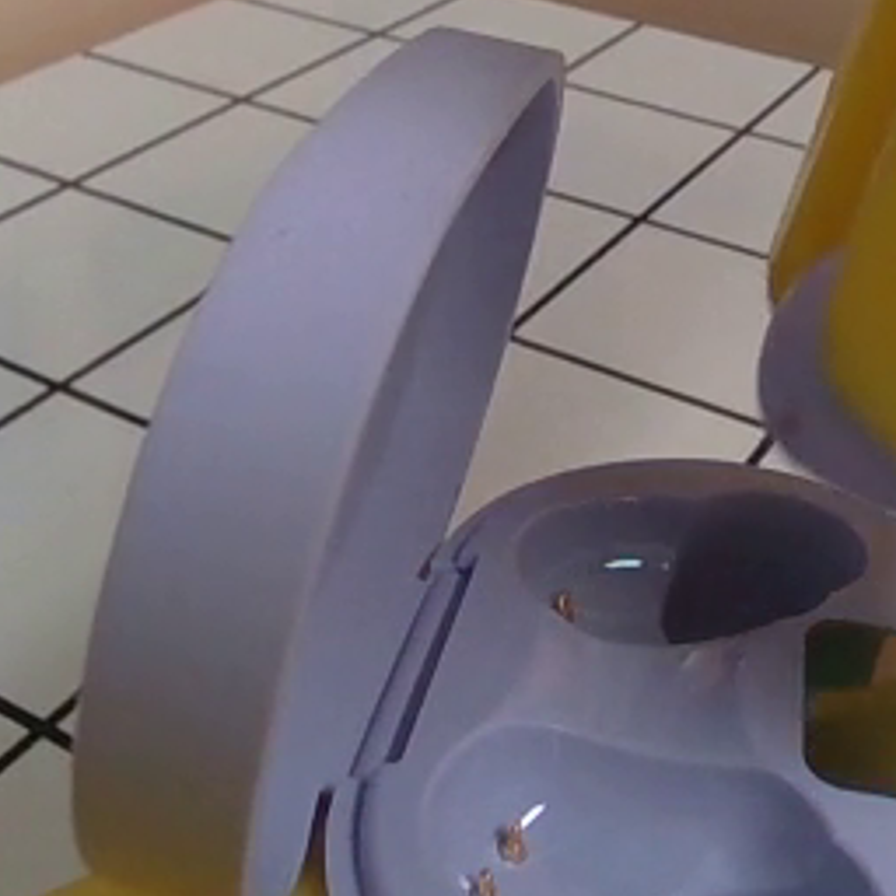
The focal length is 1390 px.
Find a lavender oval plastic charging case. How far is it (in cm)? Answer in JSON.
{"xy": [691, 890], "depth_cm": 7.5}
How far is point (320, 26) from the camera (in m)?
0.694
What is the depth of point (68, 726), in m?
0.319
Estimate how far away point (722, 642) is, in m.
0.090
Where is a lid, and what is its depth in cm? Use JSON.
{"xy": [309, 446], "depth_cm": 5.8}
